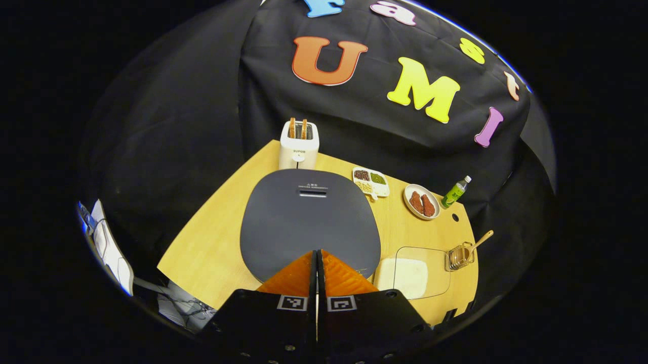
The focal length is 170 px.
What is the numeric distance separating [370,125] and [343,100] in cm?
17.2

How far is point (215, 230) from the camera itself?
13.03 inches

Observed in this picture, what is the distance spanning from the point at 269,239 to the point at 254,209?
0.053 metres

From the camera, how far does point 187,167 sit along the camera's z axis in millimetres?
549

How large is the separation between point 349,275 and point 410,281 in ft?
1.220

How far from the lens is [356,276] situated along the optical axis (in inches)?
3.79

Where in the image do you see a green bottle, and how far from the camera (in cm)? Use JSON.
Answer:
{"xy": [454, 191], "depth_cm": 50.7}

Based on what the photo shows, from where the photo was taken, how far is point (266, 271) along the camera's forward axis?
143mm

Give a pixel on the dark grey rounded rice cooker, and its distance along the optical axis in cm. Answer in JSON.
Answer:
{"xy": [310, 218], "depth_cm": 20.8}

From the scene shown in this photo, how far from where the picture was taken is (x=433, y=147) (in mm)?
634

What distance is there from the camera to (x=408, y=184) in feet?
2.123

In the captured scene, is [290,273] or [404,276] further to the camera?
[404,276]

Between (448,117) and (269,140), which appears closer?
(448,117)

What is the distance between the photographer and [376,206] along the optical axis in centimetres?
51.0

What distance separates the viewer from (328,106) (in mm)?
617

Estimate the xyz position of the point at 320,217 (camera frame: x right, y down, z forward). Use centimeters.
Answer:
(-0.2, 5.1, 21.3)

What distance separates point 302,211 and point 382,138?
0.611 metres

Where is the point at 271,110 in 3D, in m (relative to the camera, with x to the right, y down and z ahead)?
(-0.242, -0.395, 0.667)

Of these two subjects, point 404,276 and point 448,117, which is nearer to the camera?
point 404,276
